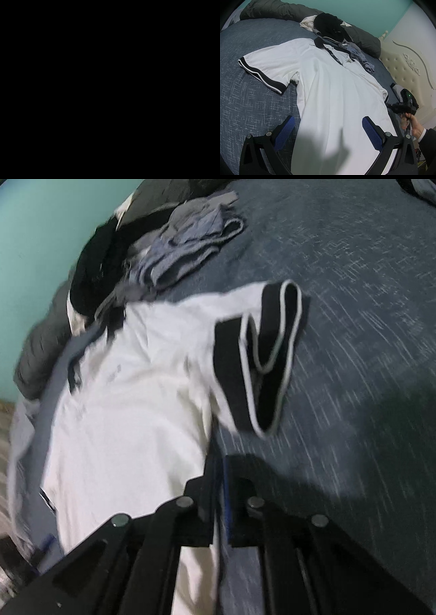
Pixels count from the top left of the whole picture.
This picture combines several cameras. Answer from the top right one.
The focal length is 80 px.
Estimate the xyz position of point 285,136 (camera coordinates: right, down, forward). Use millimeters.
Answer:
(-47, 49, 75)

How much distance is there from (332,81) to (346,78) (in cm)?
7.3

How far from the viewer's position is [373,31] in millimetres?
928

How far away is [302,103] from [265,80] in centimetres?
9.3

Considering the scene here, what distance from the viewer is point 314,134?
0.453 ft

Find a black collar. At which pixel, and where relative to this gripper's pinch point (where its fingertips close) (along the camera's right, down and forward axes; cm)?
[319,42], offset (-4.2, -28.1, 22.8)

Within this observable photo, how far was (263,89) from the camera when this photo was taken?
0.436 ft

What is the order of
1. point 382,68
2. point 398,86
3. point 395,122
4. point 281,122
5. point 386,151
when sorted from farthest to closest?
point 382,68, point 398,86, point 395,122, point 281,122, point 386,151

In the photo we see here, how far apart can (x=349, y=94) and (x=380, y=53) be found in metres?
1.16

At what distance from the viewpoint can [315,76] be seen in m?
0.22

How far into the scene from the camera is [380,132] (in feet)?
0.22

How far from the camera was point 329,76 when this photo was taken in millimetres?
249

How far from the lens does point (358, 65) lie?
0.45 meters

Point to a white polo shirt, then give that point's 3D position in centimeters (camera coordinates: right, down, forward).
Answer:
[334, 91], at (1.9, -0.2, 22.6)

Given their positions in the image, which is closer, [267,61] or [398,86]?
[267,61]

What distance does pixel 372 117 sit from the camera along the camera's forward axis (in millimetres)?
244

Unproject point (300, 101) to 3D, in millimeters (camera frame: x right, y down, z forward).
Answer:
(-55, 20, 166)

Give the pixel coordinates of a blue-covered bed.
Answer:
(247, 101)

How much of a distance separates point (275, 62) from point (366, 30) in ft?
4.50

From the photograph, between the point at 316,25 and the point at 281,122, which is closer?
the point at 281,122
